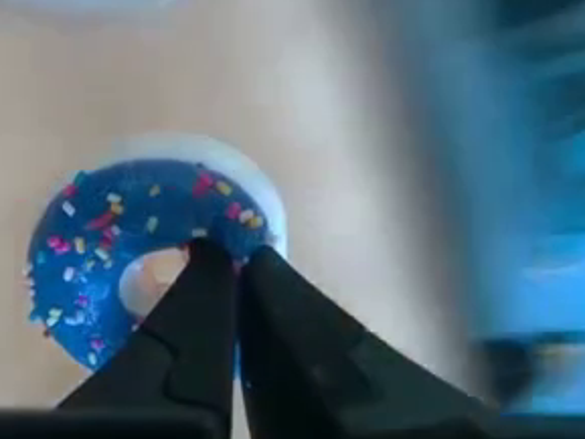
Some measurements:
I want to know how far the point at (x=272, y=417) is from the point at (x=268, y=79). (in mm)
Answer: It comes to 269 mm.
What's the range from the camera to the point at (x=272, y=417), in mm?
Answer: Looks like 87 mm.
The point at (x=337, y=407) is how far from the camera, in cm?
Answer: The point at (x=337, y=407) sits about 6.6 cm away.
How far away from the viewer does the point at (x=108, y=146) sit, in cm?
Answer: Approximately 25.7 cm.
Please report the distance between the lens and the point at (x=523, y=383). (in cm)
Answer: Approximately 47.0 cm.
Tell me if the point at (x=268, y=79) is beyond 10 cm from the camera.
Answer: Yes.
